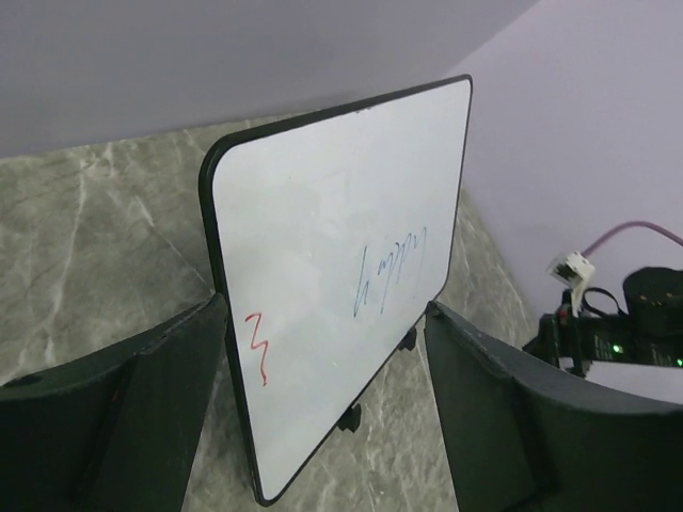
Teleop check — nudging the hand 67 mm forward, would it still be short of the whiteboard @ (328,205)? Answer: Yes
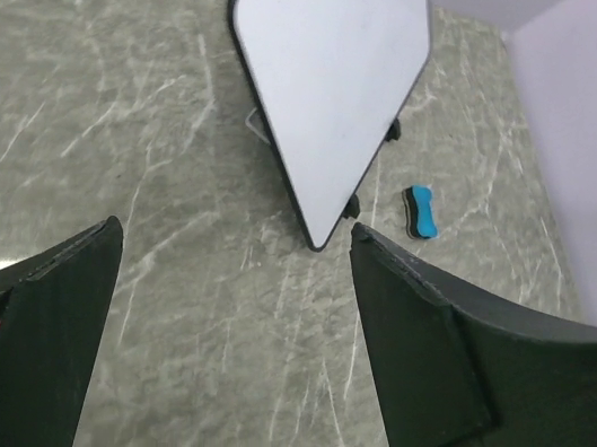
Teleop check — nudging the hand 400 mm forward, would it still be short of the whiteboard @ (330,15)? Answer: No
